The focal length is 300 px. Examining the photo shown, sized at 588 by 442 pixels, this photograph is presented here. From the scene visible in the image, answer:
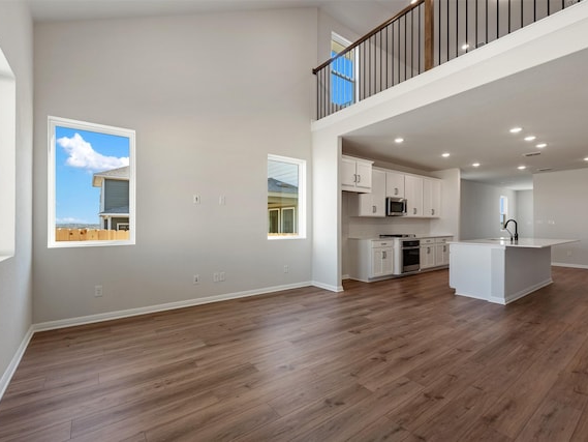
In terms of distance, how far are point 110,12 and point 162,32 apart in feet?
2.05

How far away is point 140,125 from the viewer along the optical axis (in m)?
3.66

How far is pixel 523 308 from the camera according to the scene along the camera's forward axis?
4074mm

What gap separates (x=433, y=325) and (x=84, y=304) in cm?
395

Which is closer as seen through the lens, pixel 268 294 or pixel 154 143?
pixel 154 143

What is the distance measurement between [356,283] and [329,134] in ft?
9.08

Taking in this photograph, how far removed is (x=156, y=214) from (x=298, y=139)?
268 cm

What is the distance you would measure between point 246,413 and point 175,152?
322 cm

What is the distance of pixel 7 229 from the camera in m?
2.31

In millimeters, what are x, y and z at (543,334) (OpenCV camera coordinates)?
(2556, 1169, 3156)

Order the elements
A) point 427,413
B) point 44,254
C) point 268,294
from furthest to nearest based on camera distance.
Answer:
point 268,294 > point 44,254 > point 427,413

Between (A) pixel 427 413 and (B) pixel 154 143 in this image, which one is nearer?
(A) pixel 427 413

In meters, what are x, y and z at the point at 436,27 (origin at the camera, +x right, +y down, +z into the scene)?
(3.29, -4.48, 7.02)

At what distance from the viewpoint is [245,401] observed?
1936mm

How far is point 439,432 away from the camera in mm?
1682

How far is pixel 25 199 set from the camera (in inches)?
106

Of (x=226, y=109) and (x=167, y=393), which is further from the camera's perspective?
(x=226, y=109)

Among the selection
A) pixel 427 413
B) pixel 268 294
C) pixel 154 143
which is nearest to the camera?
pixel 427 413

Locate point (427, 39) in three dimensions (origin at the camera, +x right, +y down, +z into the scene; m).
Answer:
(1.67, -2.27, 3.81)

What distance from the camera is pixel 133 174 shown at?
3639mm

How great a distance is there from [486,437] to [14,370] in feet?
10.8

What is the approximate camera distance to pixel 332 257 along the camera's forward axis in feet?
16.4

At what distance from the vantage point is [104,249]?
11.3ft
